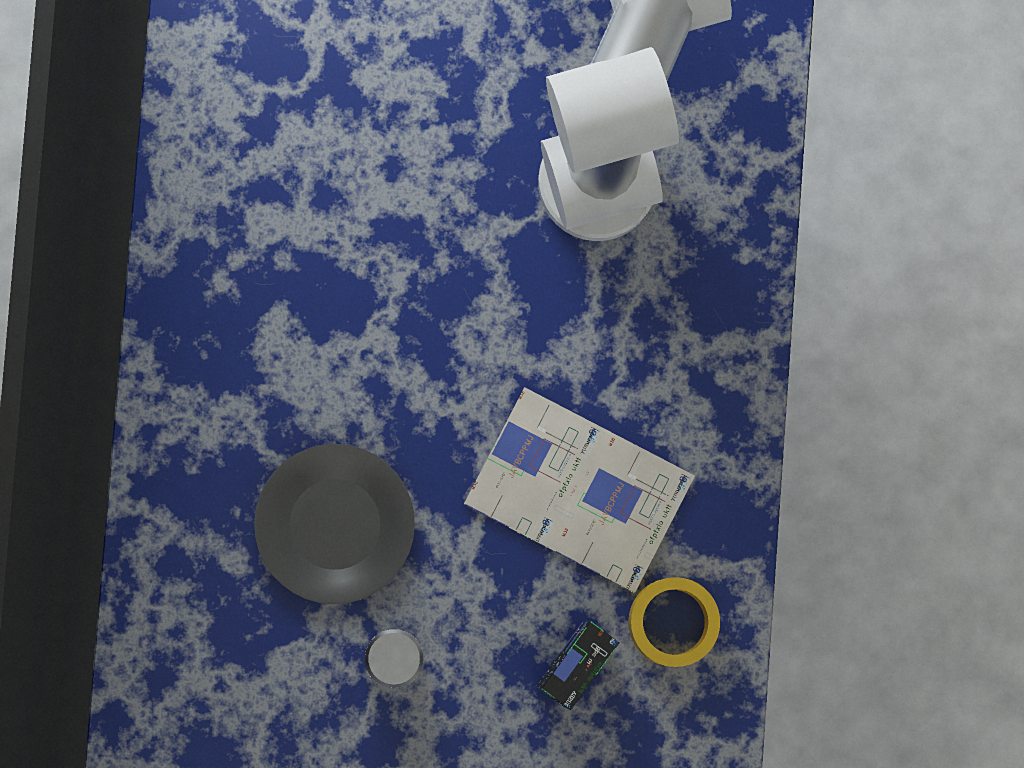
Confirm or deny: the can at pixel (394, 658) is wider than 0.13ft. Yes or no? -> Yes
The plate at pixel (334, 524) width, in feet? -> Around 0.6ft
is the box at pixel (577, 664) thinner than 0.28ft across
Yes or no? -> Yes
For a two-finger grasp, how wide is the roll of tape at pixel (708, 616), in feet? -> Around 0.3ft
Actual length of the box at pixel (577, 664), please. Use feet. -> Around 0.3ft
